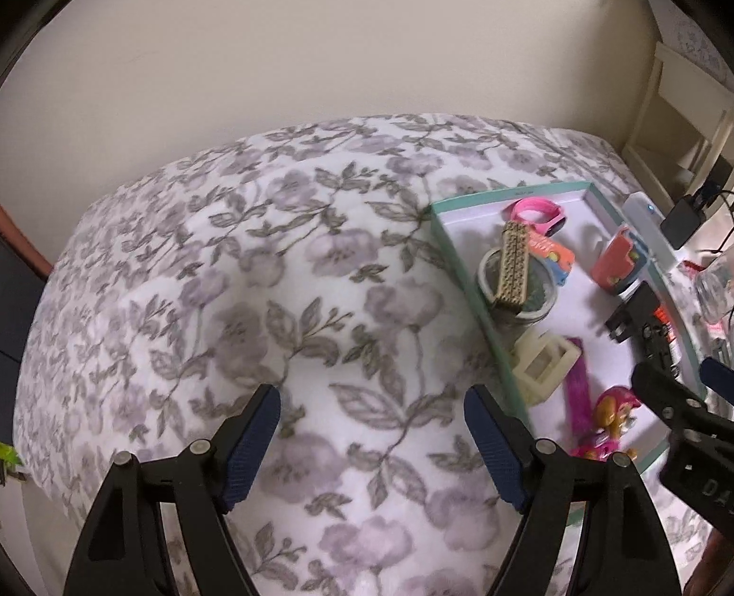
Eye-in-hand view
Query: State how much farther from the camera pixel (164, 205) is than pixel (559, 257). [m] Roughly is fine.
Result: 0.16 m
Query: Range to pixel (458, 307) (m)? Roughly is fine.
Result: 0.24 m
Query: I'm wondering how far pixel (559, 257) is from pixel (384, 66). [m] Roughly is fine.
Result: 0.38 m
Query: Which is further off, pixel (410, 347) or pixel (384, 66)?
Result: pixel (384, 66)
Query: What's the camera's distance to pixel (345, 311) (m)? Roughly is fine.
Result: 0.25 m
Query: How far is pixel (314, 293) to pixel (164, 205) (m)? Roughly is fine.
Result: 0.35 m
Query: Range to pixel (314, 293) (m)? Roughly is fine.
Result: 0.26 m
